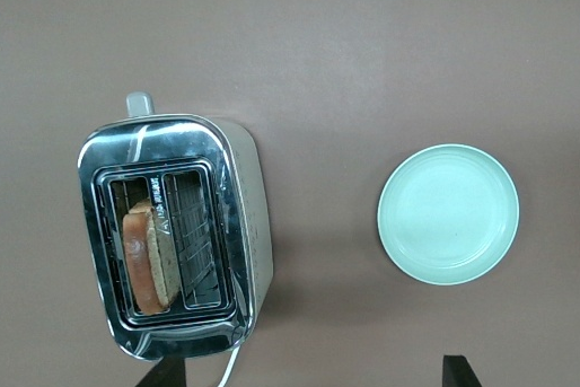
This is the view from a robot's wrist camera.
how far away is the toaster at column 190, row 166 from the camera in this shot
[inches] about 16.5 in
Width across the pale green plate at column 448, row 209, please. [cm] about 19.7 cm
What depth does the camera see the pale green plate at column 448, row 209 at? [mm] about 621 mm
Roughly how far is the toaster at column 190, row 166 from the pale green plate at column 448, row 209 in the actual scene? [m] about 0.361 m
